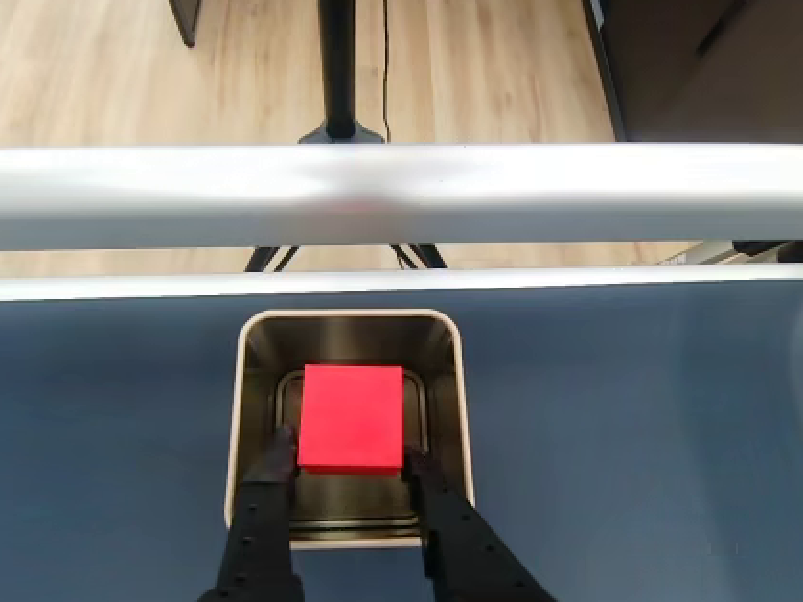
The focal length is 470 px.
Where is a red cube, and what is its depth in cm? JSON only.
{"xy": [353, 416], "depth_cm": 15.0}
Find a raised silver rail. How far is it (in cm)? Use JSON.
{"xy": [382, 194], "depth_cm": 16.8}
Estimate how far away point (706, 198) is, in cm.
17.7
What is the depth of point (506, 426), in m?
0.23
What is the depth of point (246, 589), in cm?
9.4
